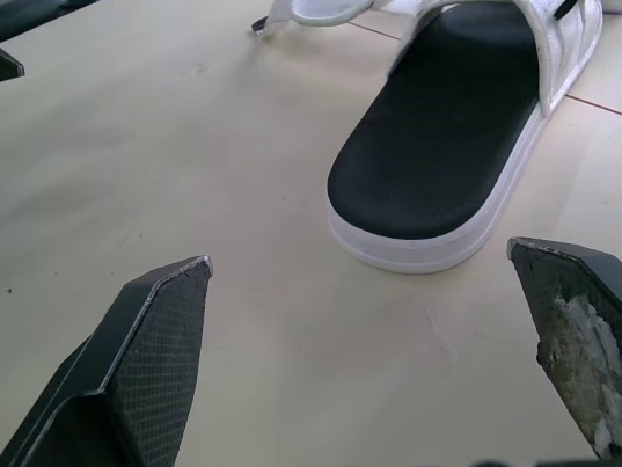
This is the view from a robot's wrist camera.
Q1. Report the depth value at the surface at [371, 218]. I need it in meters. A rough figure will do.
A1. 0.18 m

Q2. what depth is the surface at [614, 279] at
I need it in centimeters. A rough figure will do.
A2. 7 cm

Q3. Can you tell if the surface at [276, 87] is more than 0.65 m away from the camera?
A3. no

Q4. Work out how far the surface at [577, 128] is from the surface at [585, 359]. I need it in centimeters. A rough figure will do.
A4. 19 cm

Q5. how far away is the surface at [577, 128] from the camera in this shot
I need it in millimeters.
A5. 216 mm

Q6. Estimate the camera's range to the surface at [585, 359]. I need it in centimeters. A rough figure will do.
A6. 7 cm

